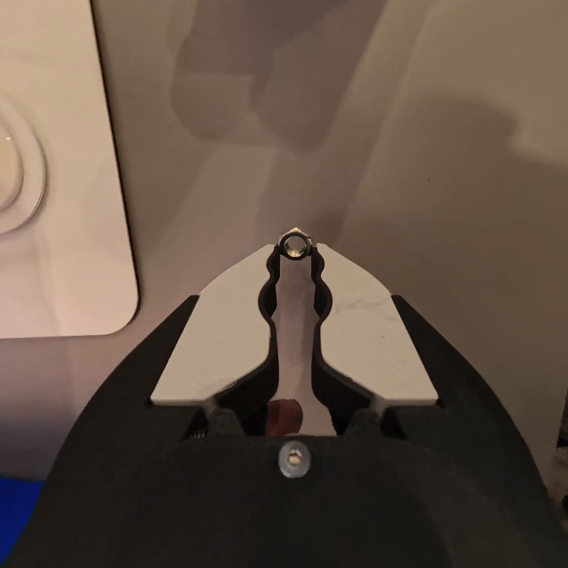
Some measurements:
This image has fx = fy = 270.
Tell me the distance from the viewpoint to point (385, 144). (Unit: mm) 151 millimetres
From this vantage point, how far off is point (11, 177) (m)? 0.166 metres
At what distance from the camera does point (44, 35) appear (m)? 0.153 metres
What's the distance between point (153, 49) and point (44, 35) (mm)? 61 millimetres
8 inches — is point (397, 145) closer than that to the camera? yes
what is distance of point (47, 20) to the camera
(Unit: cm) 15.1 centimetres
